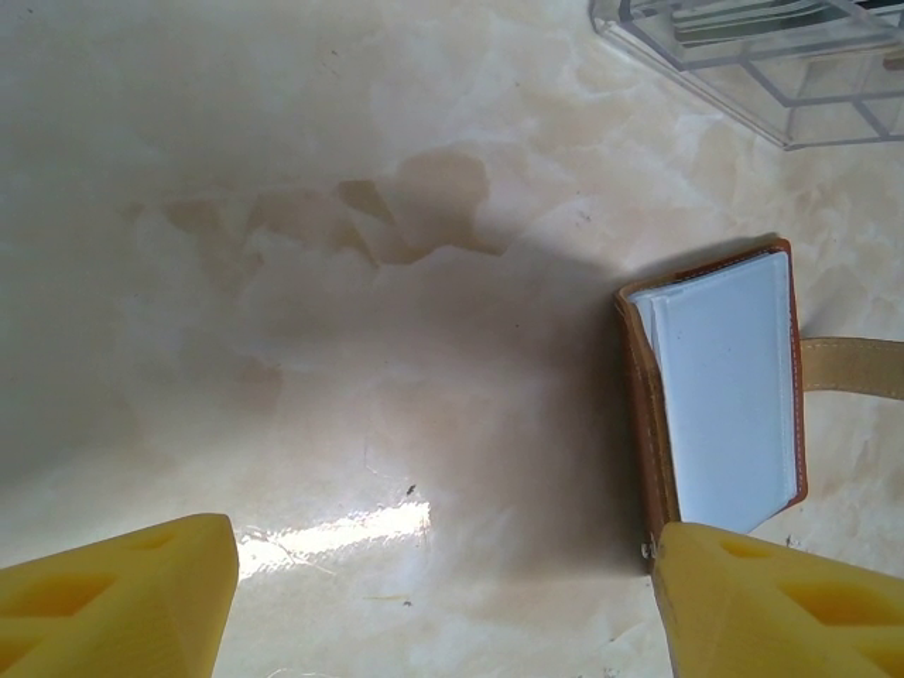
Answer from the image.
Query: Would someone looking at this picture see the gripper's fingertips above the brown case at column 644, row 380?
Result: No.
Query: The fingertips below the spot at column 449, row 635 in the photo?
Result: No.
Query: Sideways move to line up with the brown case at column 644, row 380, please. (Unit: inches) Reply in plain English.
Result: Relative to the jaws, the side-to-side position of the brown case at column 644, row 380 is 2.3 inches right.
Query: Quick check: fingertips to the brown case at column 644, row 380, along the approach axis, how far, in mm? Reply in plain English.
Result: The remaining forward travel before the fingers are even with the brown case at column 644, row 380 is 75 millimeters.
